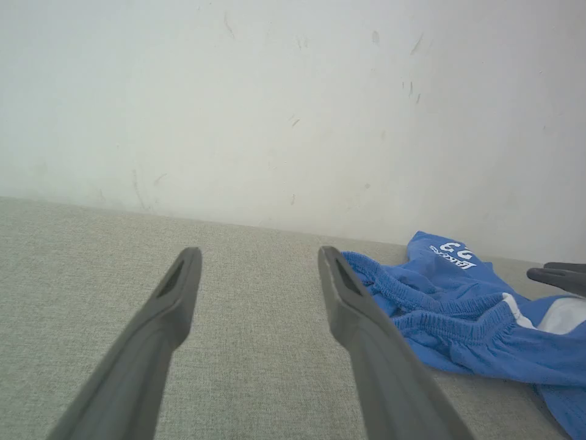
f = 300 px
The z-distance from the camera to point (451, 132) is 531 millimeters.
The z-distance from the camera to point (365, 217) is 595 millimeters.
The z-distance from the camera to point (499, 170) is 586 millimeters.
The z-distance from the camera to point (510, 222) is 658 millimeters.
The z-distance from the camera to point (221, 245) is 346 millimeters.
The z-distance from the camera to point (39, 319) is 205 millimeters.
